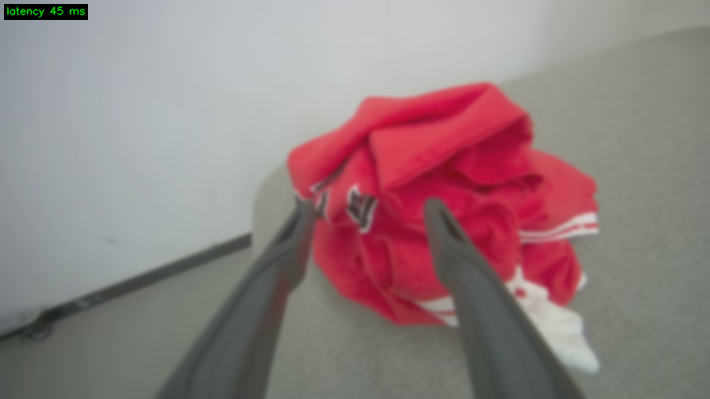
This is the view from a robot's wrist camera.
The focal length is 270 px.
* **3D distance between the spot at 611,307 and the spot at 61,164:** 34.5 in.
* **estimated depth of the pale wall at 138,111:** 20.9 in.
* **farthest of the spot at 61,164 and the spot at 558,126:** The spot at 61,164.
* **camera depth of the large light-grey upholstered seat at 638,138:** 10.9 in.
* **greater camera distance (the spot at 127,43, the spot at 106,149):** The spot at 106,149.
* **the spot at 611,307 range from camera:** 6.7 in.
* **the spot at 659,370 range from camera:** 5.5 in.
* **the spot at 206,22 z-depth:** 18.9 in.
